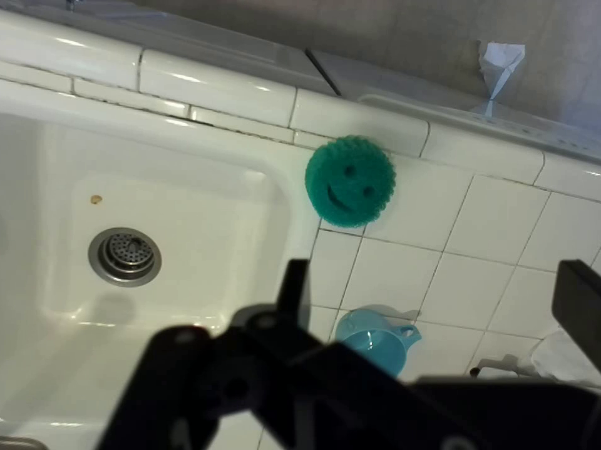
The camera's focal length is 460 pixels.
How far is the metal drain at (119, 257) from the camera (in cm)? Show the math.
Actual span ≈ 11.1 cm
Opposite edges: (89, 257), (160, 257)
Span in the image = 160 - 89 = 71 px
Distance from the camera = focal length * actual span / span in the image = 460 * 11.1 / 71 = 71.9 cm
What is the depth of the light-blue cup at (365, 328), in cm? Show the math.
Actual span ≈ 9.5 cm
Opposite edges: (343, 315), (406, 353)
Span in the image = sqrt((406 - 343)^2 + (353 - 315)^2) = 74 px
Distance from the camera = focal length * actual span / span in the image = 460 * 9.5 / 74 = 59.1 cm
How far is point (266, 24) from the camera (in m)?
1.066
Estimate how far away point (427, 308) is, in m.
0.639
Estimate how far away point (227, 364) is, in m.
0.110
